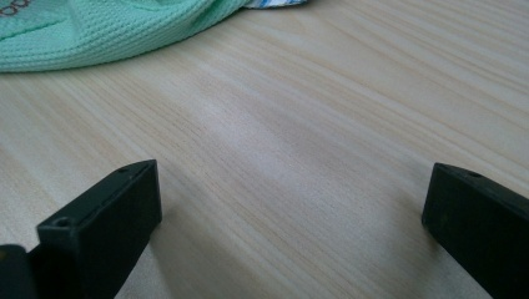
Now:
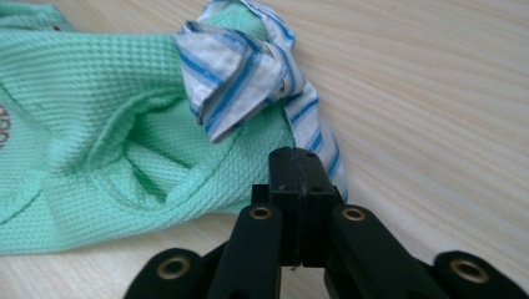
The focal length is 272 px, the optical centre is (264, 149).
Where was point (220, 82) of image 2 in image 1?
out of view
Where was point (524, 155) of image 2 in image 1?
out of view
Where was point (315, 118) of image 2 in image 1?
out of view
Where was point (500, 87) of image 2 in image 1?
out of view
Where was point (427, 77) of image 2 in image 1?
out of view
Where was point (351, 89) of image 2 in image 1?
out of view
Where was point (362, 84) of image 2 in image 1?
out of view
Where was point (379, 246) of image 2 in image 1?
on the gripper
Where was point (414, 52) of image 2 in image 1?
out of view
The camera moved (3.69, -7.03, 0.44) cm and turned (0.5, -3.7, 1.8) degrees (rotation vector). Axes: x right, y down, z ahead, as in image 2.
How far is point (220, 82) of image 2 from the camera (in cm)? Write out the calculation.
Match in image 1: out of view, so can't triangulate
Estimated depth ~ 7.9 cm
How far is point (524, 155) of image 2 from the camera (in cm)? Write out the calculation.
Match in image 1: out of view, so can't triangulate
Estimated depth ~ 12.7 cm
